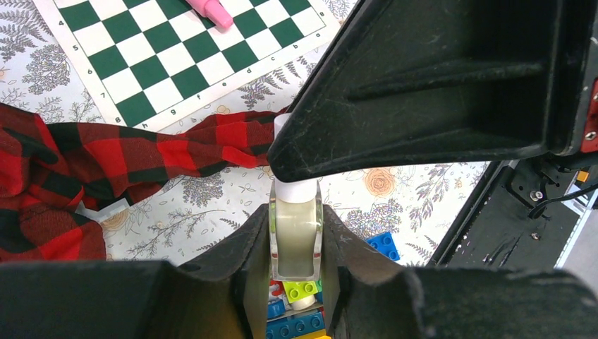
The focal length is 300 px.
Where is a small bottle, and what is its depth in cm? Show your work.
Location: (295, 198)
Endpoints: (269, 229), (321, 229)
Apparent size = 321 − 269 = 52 px
Actual size ≈ 2.0 cm
Depth = focal length × actual size / apparent size = 300 × 2.0 / 52 = 11.5 cm
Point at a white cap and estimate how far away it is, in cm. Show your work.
Location: (304, 303)
Endpoints: (292, 308), (314, 298)
Apparent size = √((314 − 292)² + (308 − 298)²) = 24 px
Actual size ≈ 2.6 cm
Depth = focal length × actual size / apparent size = 300 × 2.6 / 24 = 32.5 cm
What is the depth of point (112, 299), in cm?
3.2
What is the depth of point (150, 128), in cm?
37.0
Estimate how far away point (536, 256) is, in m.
0.394
